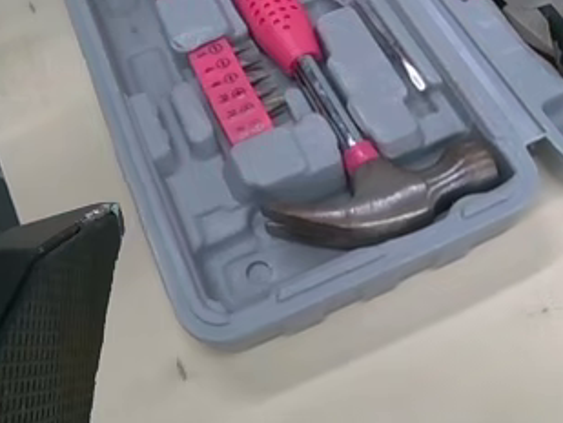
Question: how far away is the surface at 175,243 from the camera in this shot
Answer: Looks like 0.229 m.

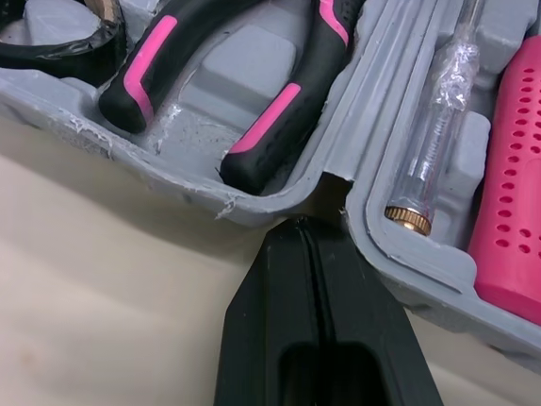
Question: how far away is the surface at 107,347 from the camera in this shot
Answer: Looks like 0.089 m.

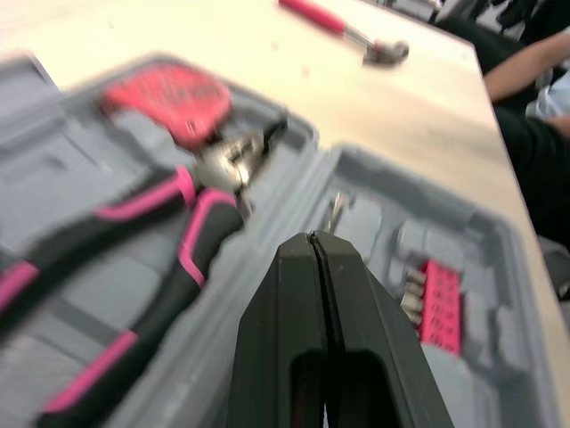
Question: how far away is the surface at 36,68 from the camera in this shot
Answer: Looks like 0.162 m.

